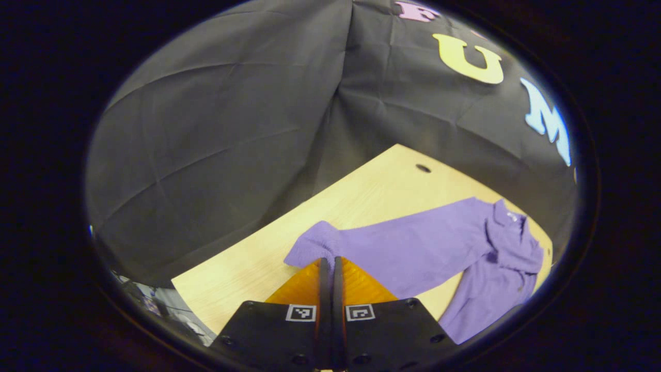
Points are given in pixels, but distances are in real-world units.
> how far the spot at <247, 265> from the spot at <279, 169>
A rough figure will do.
roughly 65 cm
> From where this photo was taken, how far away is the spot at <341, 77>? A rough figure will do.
roughly 69 cm
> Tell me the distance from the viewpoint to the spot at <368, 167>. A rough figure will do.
roughly 37 cm
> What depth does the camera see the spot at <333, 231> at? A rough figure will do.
roughly 19 cm
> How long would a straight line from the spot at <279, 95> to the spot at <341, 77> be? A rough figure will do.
roughly 39 cm
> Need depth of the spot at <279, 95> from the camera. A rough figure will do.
roughly 54 cm
